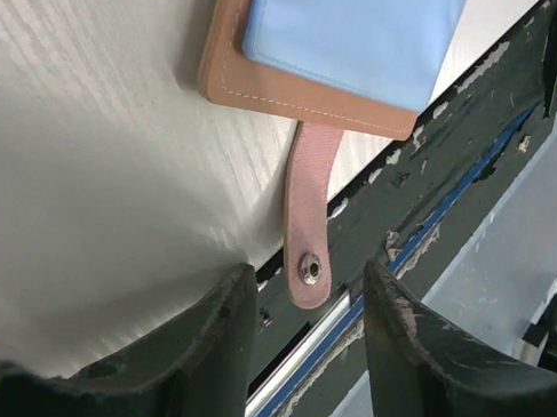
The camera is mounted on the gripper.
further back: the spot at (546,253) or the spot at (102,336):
spot at (546,253)
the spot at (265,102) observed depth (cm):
12.2
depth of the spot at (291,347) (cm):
19.2
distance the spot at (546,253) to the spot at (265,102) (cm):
52.0
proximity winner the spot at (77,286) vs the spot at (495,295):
spot at (77,286)
